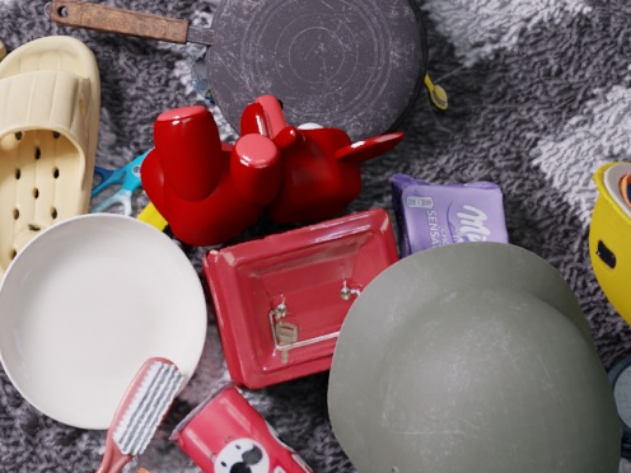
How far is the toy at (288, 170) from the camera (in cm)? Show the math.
Endpoints: (139, 175), (402, 137)
Real size: about 22.6 cm
Apparent size = sqrt((402 - 139)^2 + (175 - 137)^2) = 266 px
Focal length: about 1170 px
Depth = focal length * real size / apparent size = 1170 * 22.6 / 266 = 99.4 cm
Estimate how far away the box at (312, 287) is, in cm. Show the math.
Endpoints: (213, 307), (397, 259)
Real size: about 16.4 cm
Apparent size = sqrt((397 - 213)^2 + (307 - 259)^2) = 190 px
Depth = focal length * real size / apparent size = 1170 * 16.4 / 190 = 101.0 cm
